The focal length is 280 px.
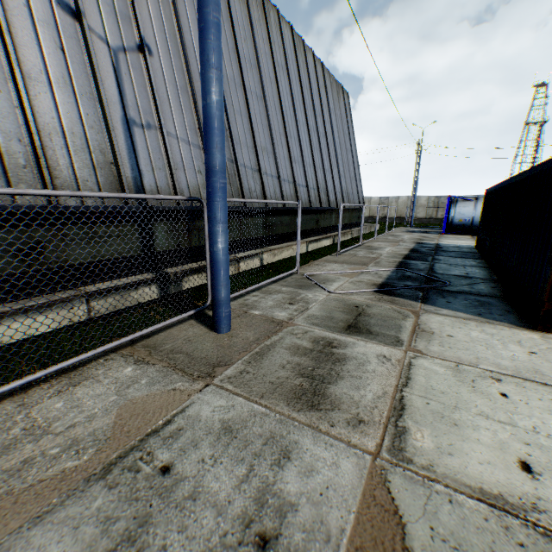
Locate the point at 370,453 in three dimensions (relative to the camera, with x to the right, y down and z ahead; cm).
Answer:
(80, 151, 235)

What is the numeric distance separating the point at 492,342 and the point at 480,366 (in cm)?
96

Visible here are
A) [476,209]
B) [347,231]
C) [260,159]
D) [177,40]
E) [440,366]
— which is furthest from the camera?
[476,209]

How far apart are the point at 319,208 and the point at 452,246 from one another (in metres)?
7.66

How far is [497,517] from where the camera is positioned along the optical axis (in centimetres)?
187

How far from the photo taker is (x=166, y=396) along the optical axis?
3033 millimetres

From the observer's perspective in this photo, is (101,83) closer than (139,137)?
Yes

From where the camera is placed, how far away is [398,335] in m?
4.51

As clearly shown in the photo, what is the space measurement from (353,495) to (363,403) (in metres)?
1.05

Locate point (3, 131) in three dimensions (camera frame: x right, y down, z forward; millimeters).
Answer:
(-4544, -2405, 4594)

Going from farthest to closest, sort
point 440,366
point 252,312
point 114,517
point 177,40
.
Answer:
1. point 177,40
2. point 252,312
3. point 440,366
4. point 114,517

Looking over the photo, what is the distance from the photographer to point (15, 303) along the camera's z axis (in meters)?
4.43

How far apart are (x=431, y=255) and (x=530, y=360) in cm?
926

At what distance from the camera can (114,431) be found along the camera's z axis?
2.55 m

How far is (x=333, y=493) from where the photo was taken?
2.01 metres

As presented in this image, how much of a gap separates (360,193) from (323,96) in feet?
27.6

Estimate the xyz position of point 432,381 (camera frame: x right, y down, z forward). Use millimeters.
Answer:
(1887, 1273, 3326)

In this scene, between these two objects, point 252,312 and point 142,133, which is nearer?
point 252,312

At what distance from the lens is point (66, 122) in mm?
5398

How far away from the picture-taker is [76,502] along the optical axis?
1.94 metres

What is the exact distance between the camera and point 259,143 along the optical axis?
11.1m

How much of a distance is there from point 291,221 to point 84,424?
11.5 metres

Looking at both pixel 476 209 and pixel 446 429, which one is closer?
pixel 446 429
